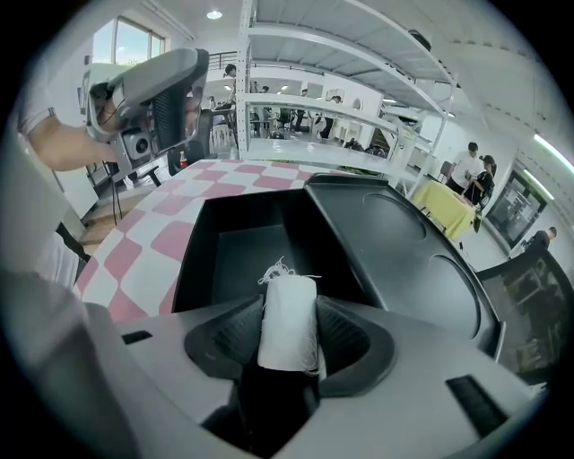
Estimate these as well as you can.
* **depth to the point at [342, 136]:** 401.7 cm
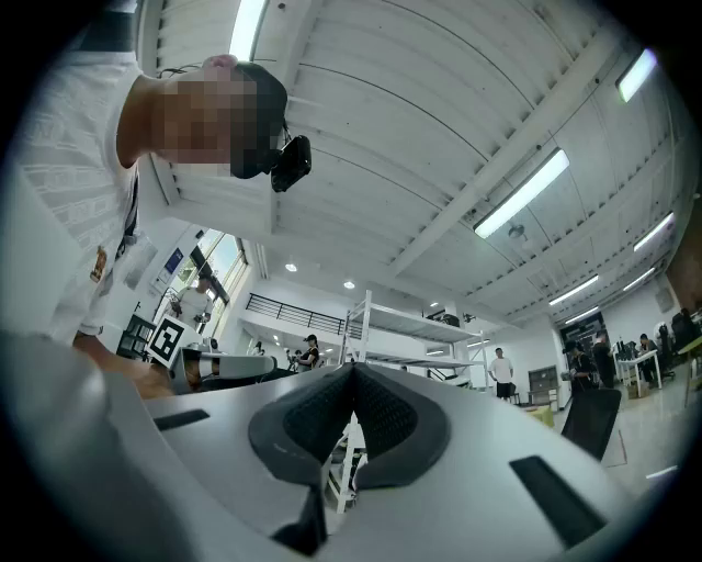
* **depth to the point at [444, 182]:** 147.6 cm
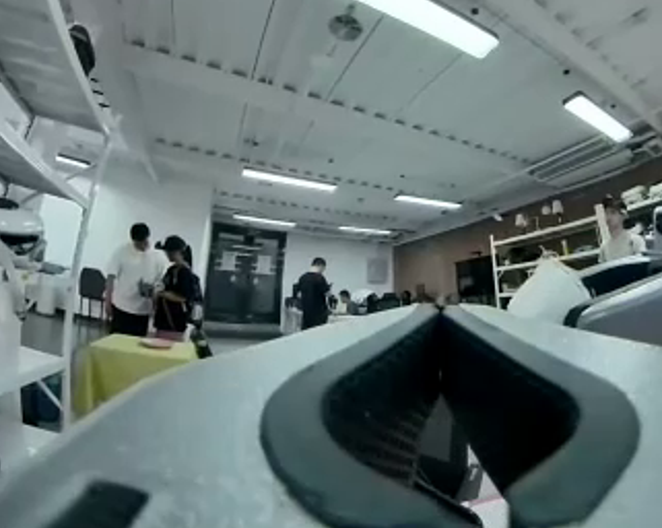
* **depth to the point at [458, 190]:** 457.2 cm
